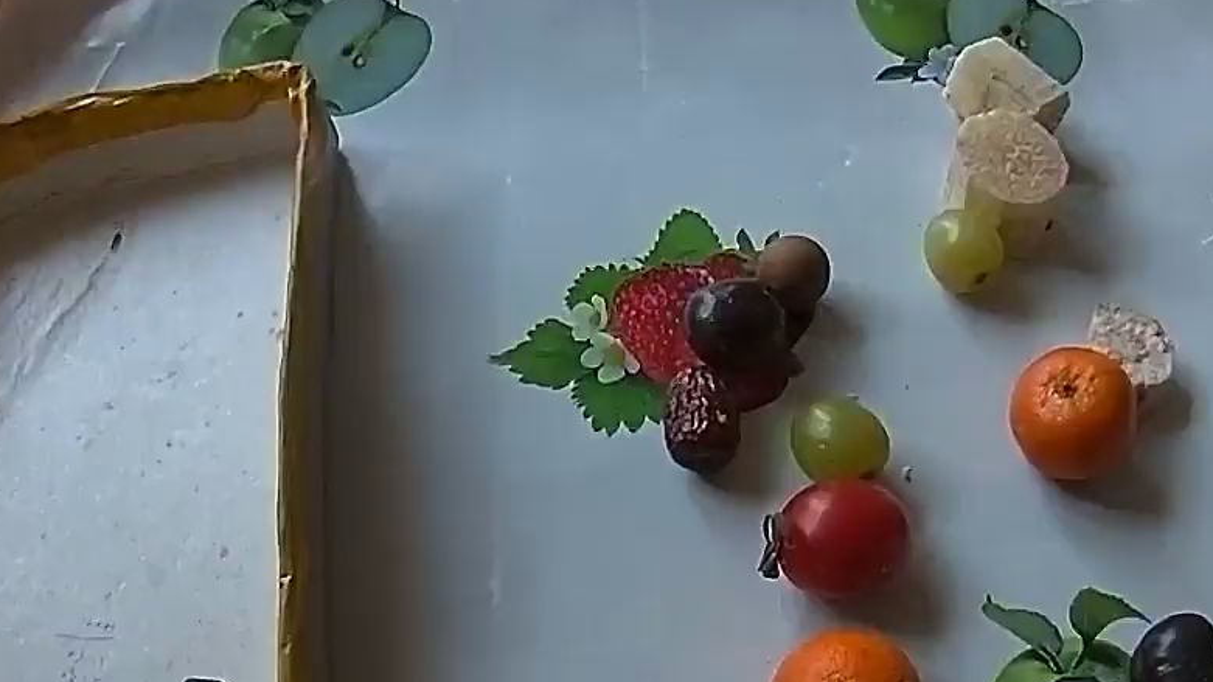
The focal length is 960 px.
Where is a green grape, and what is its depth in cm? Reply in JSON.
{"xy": [836, 437], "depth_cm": 24.1}
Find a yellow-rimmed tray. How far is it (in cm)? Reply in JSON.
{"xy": [50, 451], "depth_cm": 27.2}
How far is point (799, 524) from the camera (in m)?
0.225
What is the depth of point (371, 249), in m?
0.303
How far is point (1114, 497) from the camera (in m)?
0.243
